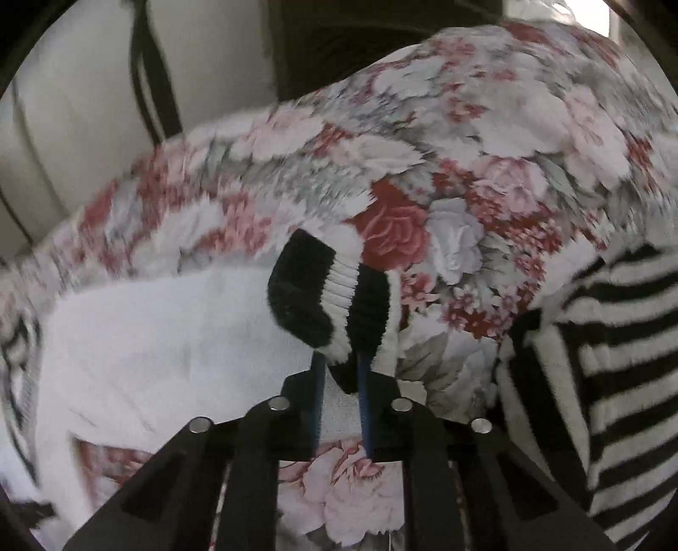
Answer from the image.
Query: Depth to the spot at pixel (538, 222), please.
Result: 0.164 m
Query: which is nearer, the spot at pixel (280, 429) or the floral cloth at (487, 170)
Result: The spot at pixel (280, 429)
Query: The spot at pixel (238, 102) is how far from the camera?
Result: 0.525 m
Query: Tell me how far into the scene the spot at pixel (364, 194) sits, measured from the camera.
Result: 0.185 m
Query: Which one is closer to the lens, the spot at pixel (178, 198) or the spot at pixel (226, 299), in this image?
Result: The spot at pixel (226, 299)
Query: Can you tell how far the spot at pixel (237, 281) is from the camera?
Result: 0.150 m
